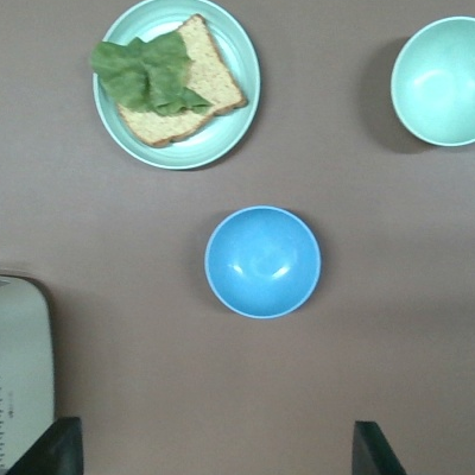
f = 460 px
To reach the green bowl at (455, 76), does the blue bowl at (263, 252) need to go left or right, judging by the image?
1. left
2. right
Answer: 2.
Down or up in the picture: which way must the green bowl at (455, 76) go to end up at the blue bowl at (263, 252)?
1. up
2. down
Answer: 2.
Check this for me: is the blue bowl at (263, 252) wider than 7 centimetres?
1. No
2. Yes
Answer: 2.
